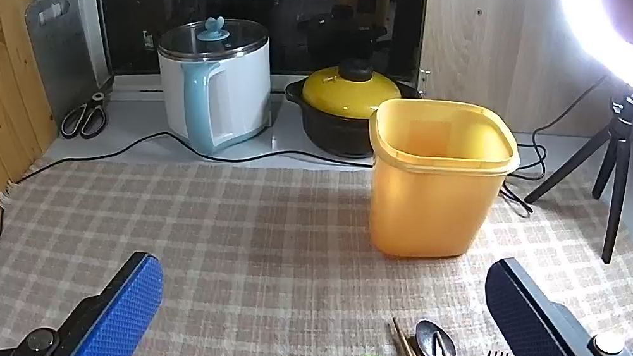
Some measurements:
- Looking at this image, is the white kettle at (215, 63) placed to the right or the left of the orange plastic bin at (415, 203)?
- Left.
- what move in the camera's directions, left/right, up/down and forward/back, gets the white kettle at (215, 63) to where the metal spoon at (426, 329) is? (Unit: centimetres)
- Right: 23.3 cm, down: 27.6 cm, back: 16.1 cm.
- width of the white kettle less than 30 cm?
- Yes.
